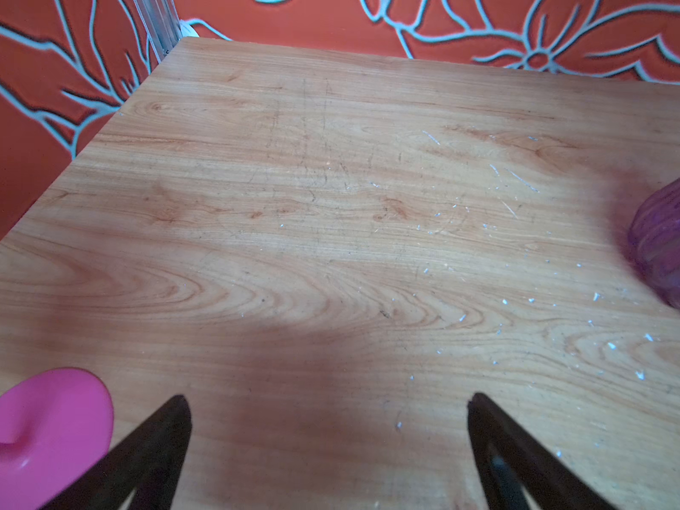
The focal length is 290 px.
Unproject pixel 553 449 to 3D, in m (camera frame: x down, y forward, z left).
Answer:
(0.094, 0.157, -0.111)

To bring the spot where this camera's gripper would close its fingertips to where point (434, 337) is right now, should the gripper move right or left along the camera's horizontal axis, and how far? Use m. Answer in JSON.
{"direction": "right", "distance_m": 0.064}

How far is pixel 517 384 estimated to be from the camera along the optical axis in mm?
172

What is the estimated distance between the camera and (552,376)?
175mm

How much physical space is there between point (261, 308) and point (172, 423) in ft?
0.33

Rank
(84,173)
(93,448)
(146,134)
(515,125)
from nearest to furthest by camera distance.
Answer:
(93,448) < (84,173) < (146,134) < (515,125)

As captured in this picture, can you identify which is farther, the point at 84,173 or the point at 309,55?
the point at 309,55

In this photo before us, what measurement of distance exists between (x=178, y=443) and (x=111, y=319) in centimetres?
12.9

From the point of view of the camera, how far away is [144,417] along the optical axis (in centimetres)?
15.0

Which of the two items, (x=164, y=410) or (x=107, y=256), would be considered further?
(x=107, y=256)

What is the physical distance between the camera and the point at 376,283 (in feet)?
0.65

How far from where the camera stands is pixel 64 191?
0.22m

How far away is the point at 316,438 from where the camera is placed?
0.497 ft

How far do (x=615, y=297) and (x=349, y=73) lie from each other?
0.32m

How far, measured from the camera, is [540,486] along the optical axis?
0.219 ft

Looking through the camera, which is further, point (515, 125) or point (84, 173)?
point (515, 125)

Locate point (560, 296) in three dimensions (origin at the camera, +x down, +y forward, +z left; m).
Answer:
(0.026, 0.203, -0.150)

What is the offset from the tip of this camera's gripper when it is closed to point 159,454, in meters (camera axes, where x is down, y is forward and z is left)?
(0.004, -0.017, 0.045)

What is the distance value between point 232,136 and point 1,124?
0.19m

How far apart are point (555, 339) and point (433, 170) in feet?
0.49

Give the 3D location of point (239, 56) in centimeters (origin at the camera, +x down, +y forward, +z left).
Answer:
(-23.7, 35.1, 12.9)

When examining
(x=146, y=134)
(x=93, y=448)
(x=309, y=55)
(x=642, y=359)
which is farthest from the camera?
(x=309, y=55)

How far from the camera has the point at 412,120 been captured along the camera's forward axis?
0.977 ft

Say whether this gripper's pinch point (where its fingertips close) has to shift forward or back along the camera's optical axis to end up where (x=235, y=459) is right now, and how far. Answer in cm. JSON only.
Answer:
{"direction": "forward", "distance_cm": 4.9}

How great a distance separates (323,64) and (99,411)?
0.38 metres

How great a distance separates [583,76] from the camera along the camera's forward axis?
36.2cm

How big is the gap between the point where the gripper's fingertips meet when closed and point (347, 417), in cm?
7.1
